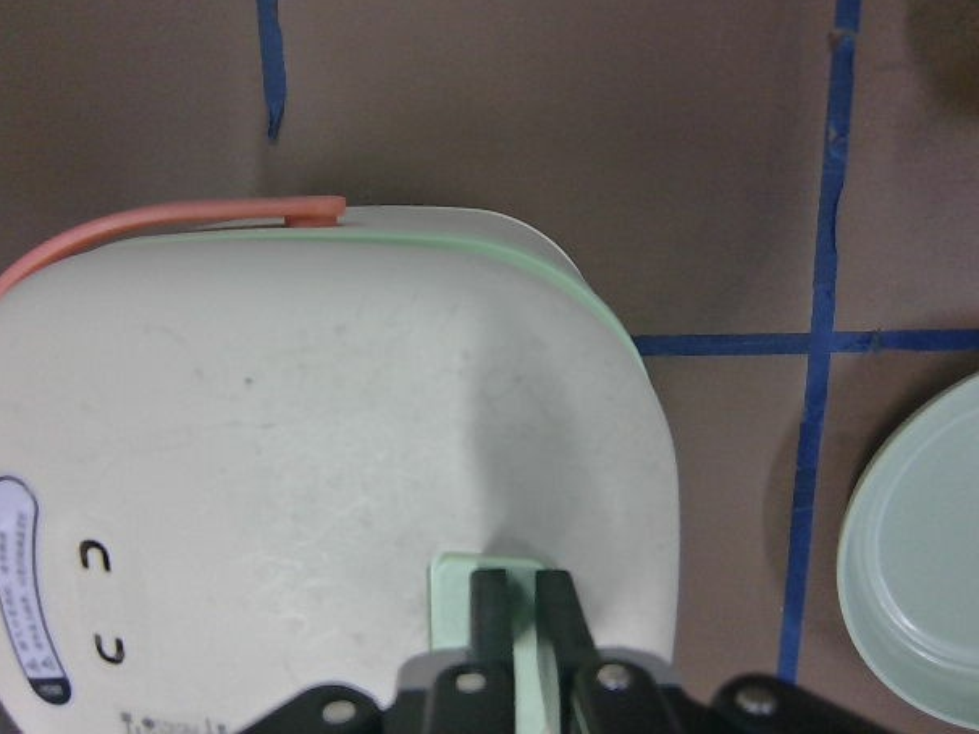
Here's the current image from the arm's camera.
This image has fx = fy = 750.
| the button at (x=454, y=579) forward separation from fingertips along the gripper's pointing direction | 0.5 centimetres |
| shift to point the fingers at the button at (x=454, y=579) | 1.5 centimetres left, 0.7 centimetres up |
